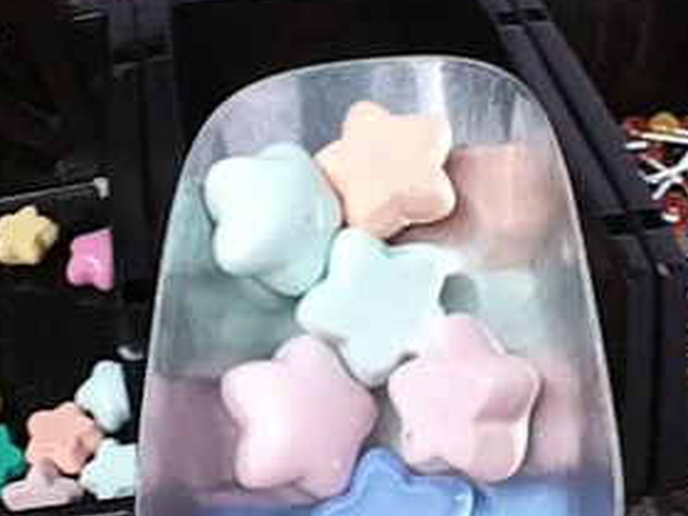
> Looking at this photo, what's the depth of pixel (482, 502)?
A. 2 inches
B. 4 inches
B. 4 inches
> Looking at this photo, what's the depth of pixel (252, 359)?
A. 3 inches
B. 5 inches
B. 5 inches
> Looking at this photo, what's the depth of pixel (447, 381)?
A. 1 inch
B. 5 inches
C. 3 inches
B. 5 inches
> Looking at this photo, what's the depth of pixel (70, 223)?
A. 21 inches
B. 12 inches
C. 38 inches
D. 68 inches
B. 12 inches
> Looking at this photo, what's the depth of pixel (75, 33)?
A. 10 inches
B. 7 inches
A. 10 inches
